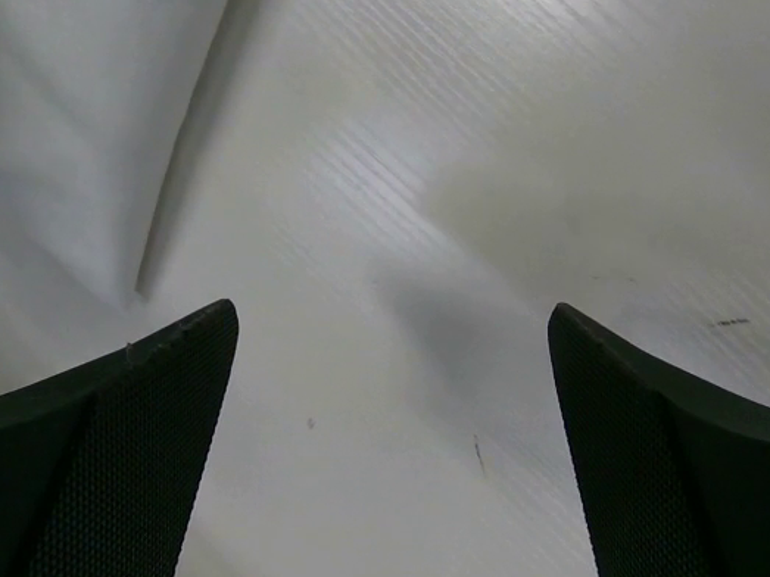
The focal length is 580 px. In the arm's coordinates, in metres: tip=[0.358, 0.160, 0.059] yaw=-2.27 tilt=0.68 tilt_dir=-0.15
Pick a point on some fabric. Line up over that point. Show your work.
Fabric: pixel (78, 2)
Spot straight below the gripper: (449, 260)
Error right in the picture ≈ -0.123 m
Error up in the picture ≈ 0.081 m
Picture right, in the arm's axes = (cos(yaw), sin(yaw)) = (cos(-2.27), sin(-2.27)) = (-0.644, -0.765)
Picture up, in the arm's axes = (-sin(yaw), cos(yaw)) = (0.765, -0.644)
Move = error right × picture right + error up × picture up = -0.123 × (-0.644, -0.765) + 0.081 × (0.765, -0.644) = (0.141, 0.042) m
Target = tip + move = (0.358, 0.160) + (0.141, 0.042) = (0.499, 0.202) m
Distance to move = √(0.141² + 0.042²) = 0.147 m
Already lined up (within 0.02 m)? 0.147 ≥ 0.02, so no
